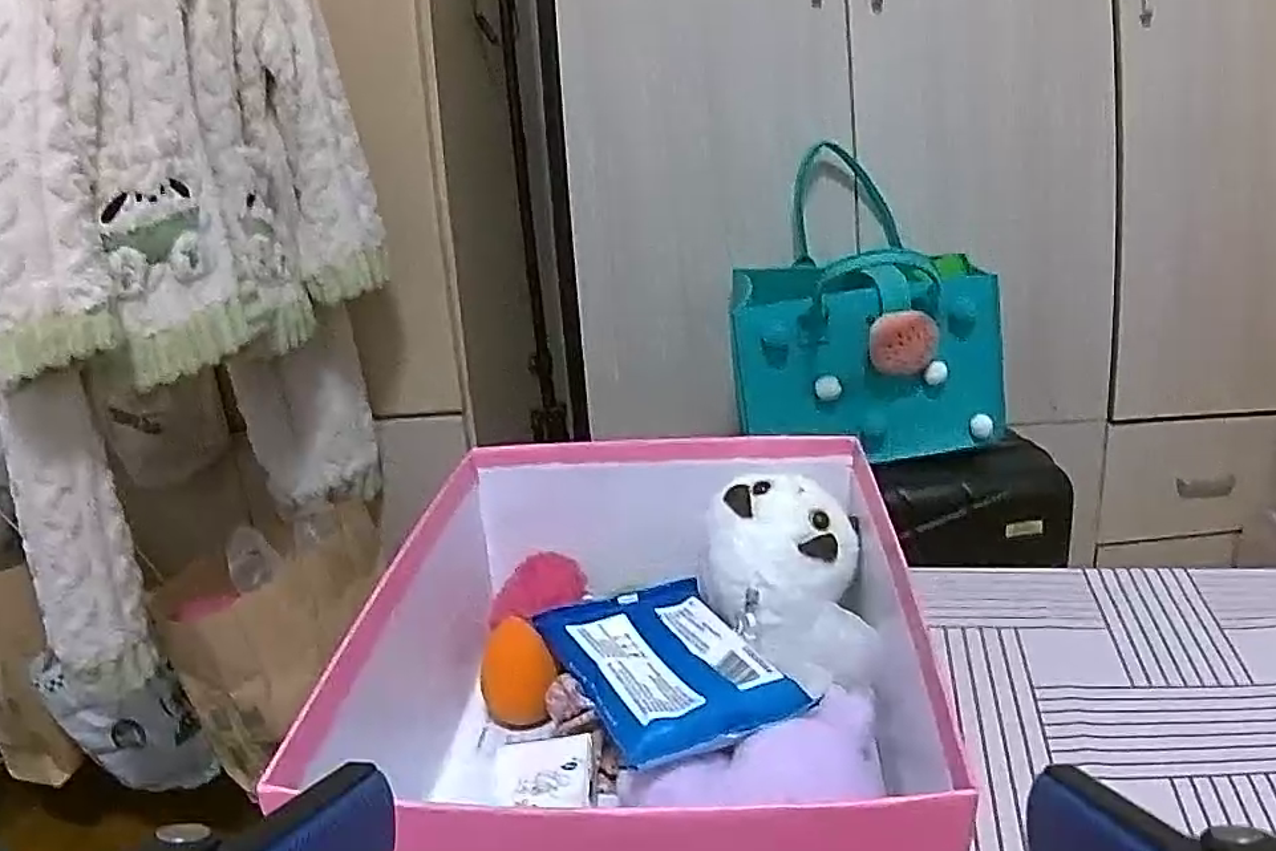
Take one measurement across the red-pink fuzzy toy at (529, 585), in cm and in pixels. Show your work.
Actual span ≈ 5.0 cm
Opposite edges: (492, 599), (582, 567)
Span in the image = √((582 − 492)² + (599 − 567)²) = 96 px
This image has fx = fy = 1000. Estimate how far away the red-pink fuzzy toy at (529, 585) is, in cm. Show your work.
Depth = focal length × actual span / span in the image = 1000 × 5.0 / 96 = 52.1 cm
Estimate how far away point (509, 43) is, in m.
1.288
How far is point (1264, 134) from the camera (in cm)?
110.4
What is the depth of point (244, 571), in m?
1.157
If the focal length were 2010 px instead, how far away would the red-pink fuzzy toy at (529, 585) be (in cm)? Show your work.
Depth = focal length × actual span / span in the image = 2010 × 5.0 / 96 = 104.7 cm
